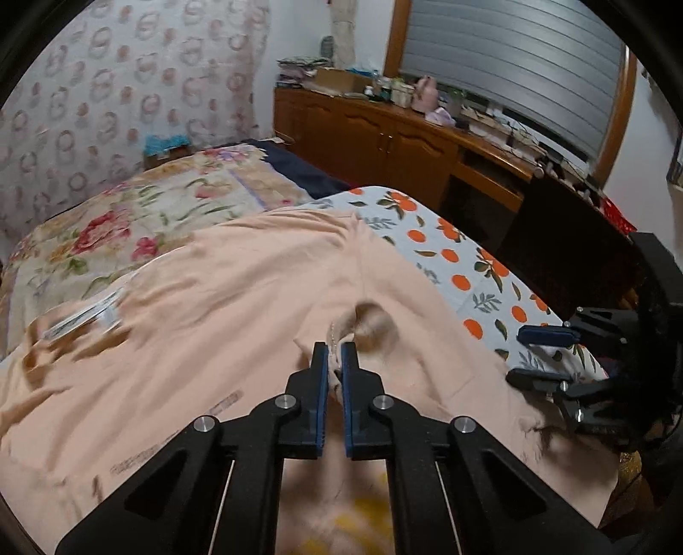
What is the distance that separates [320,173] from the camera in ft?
3.17

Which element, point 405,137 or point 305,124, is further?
point 305,124

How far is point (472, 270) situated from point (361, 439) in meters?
0.24

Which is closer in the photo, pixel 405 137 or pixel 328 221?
pixel 328 221

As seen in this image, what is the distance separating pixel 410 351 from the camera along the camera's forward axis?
7.10 inches

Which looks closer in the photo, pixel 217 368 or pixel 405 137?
pixel 217 368

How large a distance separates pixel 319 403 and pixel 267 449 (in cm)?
2.7

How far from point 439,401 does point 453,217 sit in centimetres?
130.4

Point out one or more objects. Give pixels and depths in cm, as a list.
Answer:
- peach cotton T-shirt (222, 308): 18.3 cm

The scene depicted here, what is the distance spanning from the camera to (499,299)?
230 mm

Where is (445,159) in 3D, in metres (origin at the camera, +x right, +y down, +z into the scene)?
(0.503, -0.575, 1.011)

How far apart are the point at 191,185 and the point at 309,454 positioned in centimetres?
102.1

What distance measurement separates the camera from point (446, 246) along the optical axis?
0.903 ft

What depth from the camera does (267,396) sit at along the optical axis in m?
0.15

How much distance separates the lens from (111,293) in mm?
174

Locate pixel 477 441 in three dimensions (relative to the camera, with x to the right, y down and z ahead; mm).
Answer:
(43, 47, 61)

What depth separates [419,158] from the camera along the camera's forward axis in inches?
43.49

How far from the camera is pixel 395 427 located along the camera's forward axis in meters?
0.07
